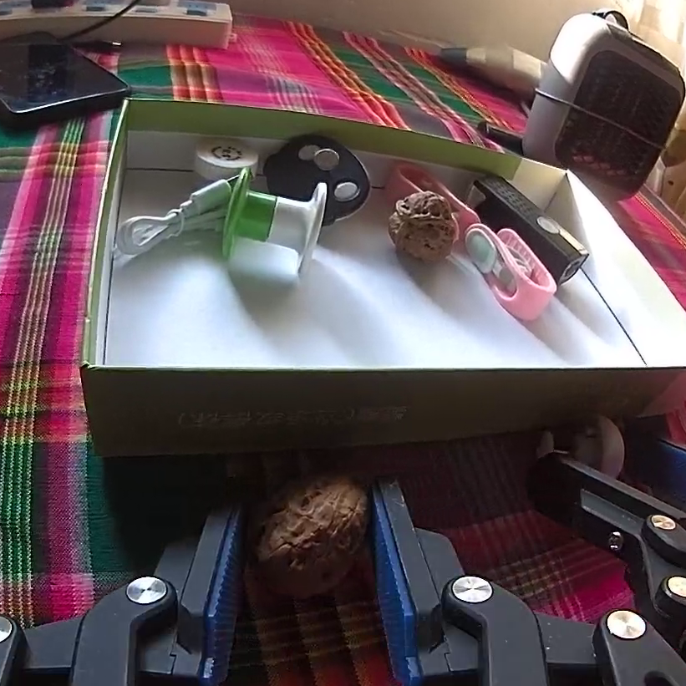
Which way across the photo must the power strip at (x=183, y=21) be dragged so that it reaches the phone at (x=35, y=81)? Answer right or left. left
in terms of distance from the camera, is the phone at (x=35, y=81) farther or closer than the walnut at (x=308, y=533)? farther
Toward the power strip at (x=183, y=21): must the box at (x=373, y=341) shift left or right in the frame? left
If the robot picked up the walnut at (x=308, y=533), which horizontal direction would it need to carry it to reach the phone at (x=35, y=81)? left
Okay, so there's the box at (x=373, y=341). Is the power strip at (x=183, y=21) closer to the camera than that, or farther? farther
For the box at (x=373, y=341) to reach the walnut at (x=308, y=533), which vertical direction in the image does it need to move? down
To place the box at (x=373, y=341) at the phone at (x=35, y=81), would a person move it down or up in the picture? up
